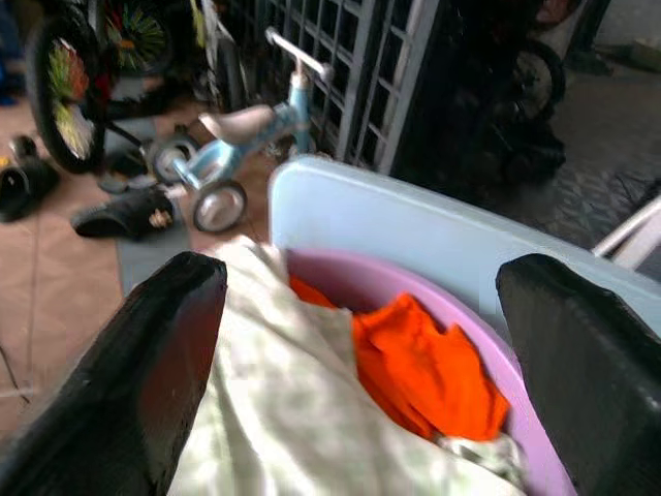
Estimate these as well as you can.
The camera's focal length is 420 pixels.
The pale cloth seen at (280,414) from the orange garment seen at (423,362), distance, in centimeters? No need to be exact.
13 cm

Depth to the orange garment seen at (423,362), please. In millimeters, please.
332 mm

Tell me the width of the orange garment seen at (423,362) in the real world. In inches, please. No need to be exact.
5 in

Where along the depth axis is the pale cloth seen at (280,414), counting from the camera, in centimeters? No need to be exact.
27 cm

